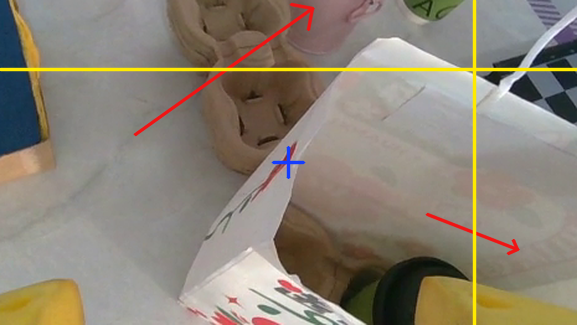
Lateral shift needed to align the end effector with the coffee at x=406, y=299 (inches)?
Around 4.2 in to the right.

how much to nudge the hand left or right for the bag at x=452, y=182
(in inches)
5.1 in to the right or so.

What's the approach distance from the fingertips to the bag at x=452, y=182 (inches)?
7.5 in more.

